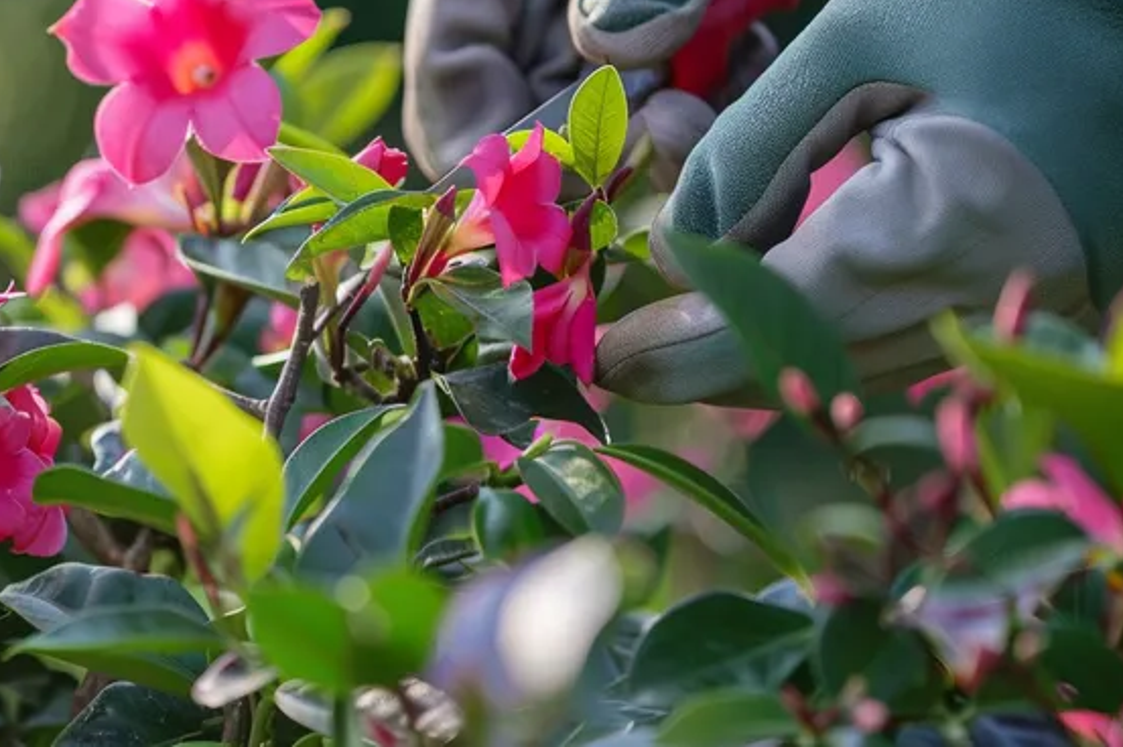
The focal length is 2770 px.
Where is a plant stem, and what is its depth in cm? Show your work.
Pixel: (293, 362)
Opposite edges: (273, 439), (315, 283)
Apparent span = sqrt((315 - 273)**2 + (439 - 283)**2) = 162 px
Real span ~ 4.0 cm
Depth = focal length * real span / apparent span = 2770 * 4.0 / 162 = 68.4 cm
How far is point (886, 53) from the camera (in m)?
0.718
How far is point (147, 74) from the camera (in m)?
0.732
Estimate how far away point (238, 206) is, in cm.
81.4
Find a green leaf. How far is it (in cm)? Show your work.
Pixel: (206, 459)
Opposite edges: (133, 346), (271, 563)
Apparent span = sqrt((271 - 133)**2 + (563 - 346)**2) = 257 px
Real span ~ 5.2 cm
Depth = focal length * real span / apparent span = 2770 * 5.2 / 257 = 56.0 cm
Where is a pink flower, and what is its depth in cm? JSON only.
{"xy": [183, 55], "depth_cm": 73.2}
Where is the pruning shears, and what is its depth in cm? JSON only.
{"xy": [740, 11], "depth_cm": 83.7}
